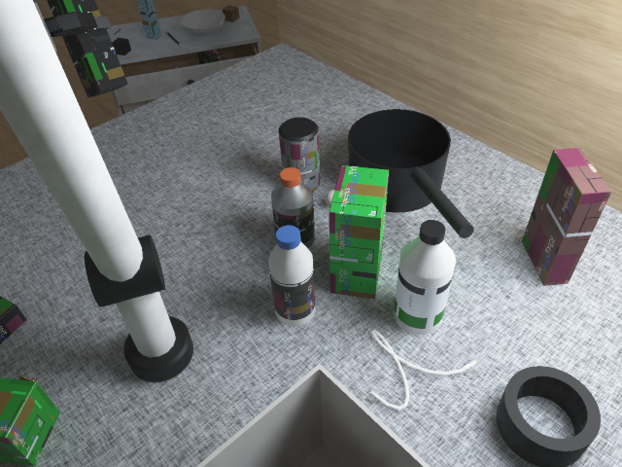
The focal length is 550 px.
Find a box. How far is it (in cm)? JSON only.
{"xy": [357, 231], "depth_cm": 70.3}
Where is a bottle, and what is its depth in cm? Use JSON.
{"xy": [424, 280], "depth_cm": 66.9}
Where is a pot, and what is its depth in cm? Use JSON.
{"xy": [407, 149], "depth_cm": 102.0}
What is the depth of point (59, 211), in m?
0.955
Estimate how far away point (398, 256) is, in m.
0.853
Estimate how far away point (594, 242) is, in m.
0.858
